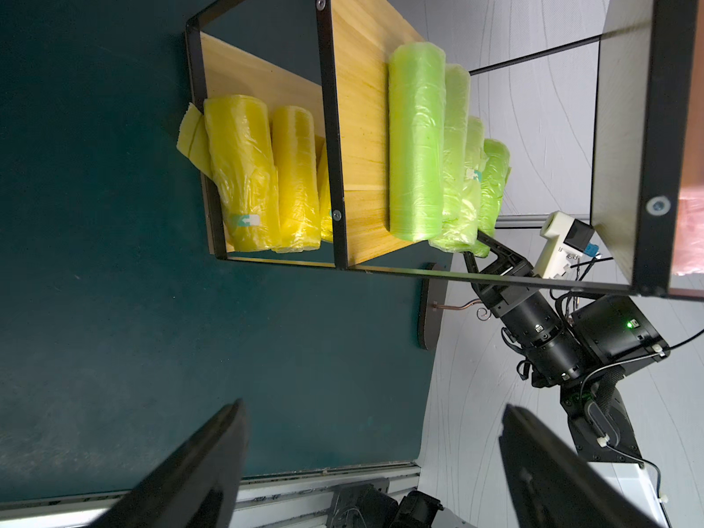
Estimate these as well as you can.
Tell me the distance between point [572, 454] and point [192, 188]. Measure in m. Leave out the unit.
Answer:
0.325
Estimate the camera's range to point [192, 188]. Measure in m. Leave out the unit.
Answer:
0.297
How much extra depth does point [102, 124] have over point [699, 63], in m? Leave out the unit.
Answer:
0.138
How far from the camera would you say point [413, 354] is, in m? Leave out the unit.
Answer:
0.725
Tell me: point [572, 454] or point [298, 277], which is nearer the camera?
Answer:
point [572, 454]
